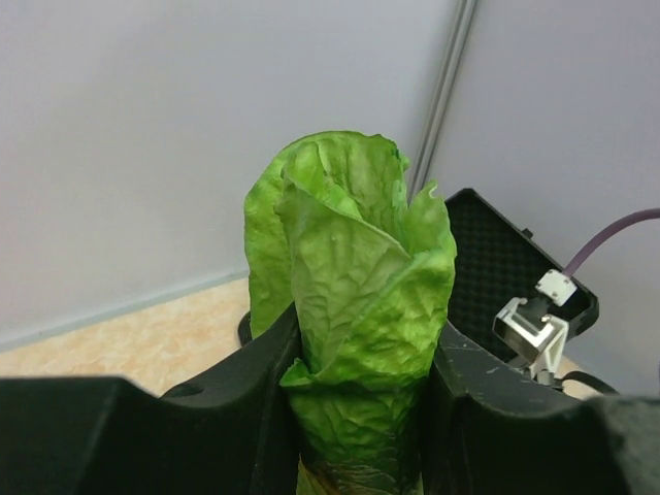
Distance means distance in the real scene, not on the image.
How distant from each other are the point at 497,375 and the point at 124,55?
1.914 feet

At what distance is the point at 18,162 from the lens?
0.529 metres

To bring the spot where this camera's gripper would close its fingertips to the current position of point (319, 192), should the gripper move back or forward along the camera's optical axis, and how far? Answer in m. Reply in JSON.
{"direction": "back", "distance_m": 0.036}

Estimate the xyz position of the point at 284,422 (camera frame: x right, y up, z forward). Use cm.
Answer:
(-0.9, -3.6, 9.2)

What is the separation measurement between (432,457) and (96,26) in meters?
0.571

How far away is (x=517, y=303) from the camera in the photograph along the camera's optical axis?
1.068 feet

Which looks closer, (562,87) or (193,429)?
(193,429)

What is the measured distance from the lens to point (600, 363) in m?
0.740

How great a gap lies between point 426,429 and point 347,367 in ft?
0.097

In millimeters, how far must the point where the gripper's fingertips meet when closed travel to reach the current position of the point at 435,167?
858

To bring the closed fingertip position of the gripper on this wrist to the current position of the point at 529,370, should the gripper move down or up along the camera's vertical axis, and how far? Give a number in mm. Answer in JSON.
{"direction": "down", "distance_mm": 71}

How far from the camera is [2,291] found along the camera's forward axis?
1.946ft

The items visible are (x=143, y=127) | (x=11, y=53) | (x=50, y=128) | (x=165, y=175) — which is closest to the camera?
(x=11, y=53)

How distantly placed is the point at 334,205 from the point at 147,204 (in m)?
0.607

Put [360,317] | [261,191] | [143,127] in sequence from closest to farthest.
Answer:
[360,317]
[261,191]
[143,127]

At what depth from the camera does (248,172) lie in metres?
0.724

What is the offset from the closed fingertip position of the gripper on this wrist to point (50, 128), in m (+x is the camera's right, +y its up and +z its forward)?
(-0.330, 0.155, 0.380)

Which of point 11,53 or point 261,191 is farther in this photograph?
point 11,53

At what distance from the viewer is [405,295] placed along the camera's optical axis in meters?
0.085

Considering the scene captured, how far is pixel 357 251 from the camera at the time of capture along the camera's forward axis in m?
0.094

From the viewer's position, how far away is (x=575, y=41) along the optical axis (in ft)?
2.161

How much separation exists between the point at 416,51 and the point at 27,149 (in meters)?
0.619

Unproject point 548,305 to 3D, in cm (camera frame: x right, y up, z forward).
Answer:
(15.9, -4.2, 31.3)

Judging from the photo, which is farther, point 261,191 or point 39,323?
point 39,323

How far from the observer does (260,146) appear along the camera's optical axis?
27.98 inches

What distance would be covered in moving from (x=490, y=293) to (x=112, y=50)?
59.5 centimetres

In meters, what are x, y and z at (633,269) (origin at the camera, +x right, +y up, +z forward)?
(0.483, -0.035, 0.669)
